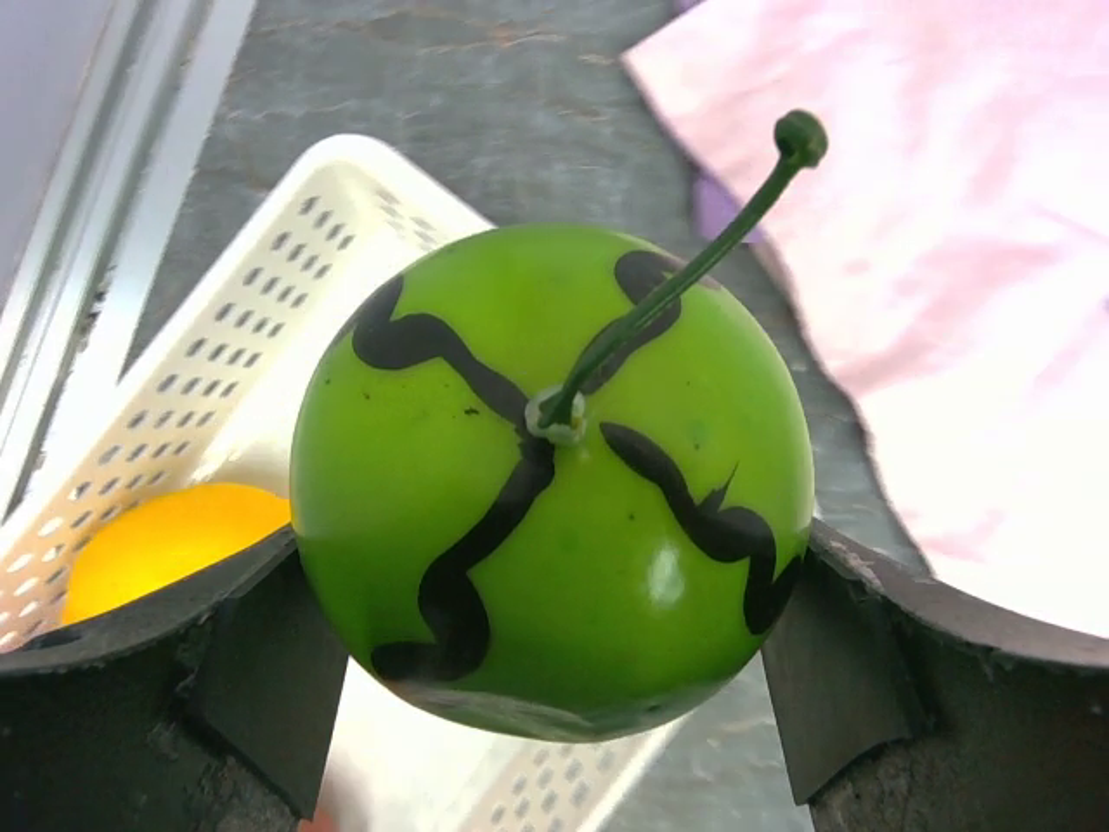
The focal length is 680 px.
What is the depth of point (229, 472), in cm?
28.2
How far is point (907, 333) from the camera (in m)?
0.30
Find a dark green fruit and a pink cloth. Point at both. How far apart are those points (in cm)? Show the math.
Dark green fruit: at (551, 455), depth ≈ 7.6 cm
Pink cloth: at (941, 250), depth ≈ 30.3 cm
Gap across the image ≈ 18.9 cm
Depth gap = 30.3 - 7.6 = 22.7 cm
Straight-line distance = √(gap across the image² + depth gap²) = √(18.9² + 22.7²) = 29.5 cm
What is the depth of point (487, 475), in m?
0.08
